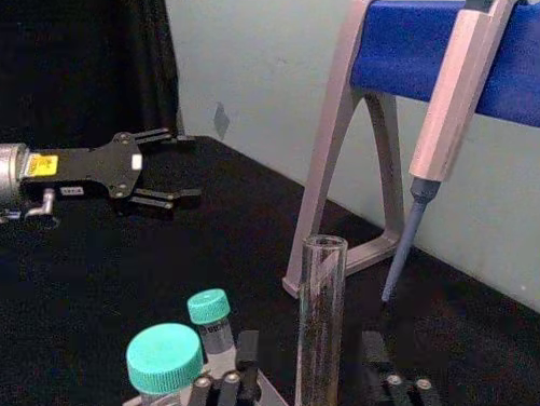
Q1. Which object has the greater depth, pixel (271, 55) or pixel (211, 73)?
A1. pixel (211, 73)

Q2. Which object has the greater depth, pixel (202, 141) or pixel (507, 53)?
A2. pixel (202, 141)

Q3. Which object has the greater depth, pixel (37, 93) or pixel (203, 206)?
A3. pixel (37, 93)

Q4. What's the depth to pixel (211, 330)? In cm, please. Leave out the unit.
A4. 22.9

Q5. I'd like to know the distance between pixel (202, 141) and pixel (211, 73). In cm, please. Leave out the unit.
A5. 13.9

